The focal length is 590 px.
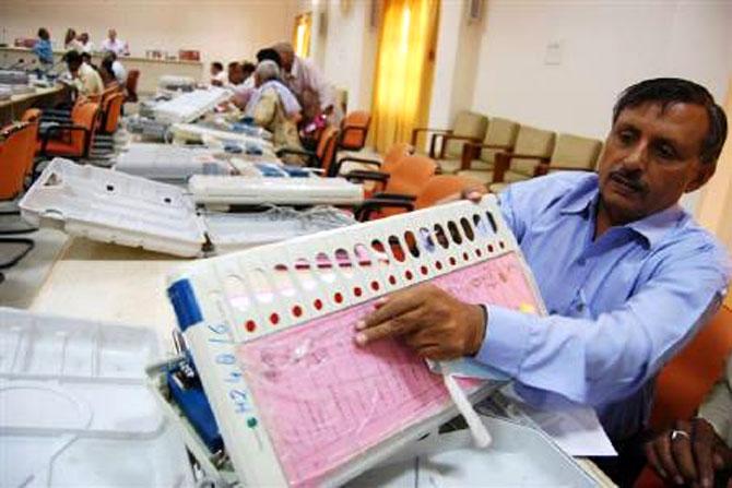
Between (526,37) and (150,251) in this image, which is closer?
(150,251)

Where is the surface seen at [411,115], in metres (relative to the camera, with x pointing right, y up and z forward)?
(0.61, 1.74, 7.88)

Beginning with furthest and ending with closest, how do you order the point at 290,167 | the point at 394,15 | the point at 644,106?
the point at 394,15 → the point at 290,167 → the point at 644,106

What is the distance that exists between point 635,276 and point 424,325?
526mm

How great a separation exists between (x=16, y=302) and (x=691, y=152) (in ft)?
8.21

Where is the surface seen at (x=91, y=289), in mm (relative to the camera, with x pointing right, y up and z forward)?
(-662, -111, 1410)

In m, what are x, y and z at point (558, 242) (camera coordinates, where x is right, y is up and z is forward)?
(0.39, 0.00, 1.19)

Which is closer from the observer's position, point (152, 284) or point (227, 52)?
point (152, 284)

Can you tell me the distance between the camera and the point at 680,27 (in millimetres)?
3545

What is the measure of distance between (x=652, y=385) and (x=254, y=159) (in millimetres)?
2151

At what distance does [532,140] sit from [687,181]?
13.9ft

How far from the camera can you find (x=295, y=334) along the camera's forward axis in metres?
0.63

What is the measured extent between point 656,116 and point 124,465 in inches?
39.3

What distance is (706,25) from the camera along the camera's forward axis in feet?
11.2

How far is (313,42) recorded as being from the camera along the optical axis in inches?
471

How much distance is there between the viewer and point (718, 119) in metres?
1.04

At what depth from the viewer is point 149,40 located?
534 inches

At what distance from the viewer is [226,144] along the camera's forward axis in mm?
3082

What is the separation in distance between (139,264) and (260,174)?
761 mm

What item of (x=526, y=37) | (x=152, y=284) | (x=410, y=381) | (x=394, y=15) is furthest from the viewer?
(x=394, y=15)

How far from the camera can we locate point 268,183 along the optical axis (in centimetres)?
196

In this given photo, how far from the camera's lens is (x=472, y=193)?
3.28ft

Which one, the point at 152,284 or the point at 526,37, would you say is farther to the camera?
the point at 526,37
